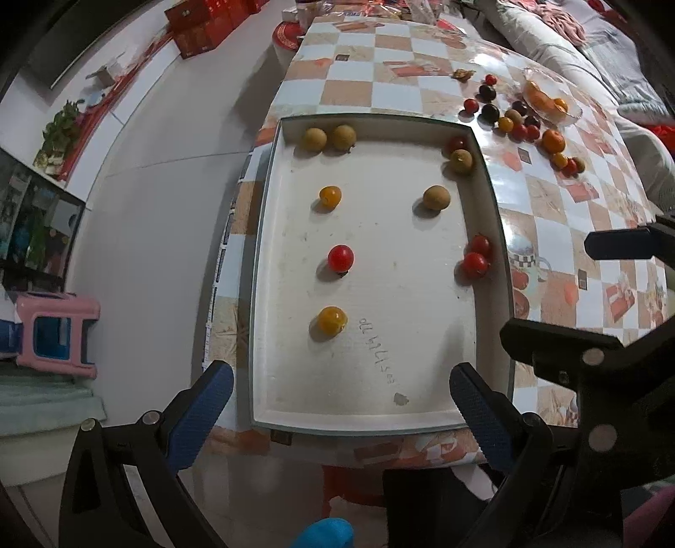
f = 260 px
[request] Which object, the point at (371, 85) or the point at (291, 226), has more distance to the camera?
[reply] point at (371, 85)
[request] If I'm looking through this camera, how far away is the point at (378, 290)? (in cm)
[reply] 22.0
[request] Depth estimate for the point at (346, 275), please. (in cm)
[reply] 22.4
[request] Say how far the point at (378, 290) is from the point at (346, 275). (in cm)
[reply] 3.0
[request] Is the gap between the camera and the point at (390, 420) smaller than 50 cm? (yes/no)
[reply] yes
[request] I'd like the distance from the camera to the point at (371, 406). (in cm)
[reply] 20.1
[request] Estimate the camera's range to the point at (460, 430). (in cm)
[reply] 19.3
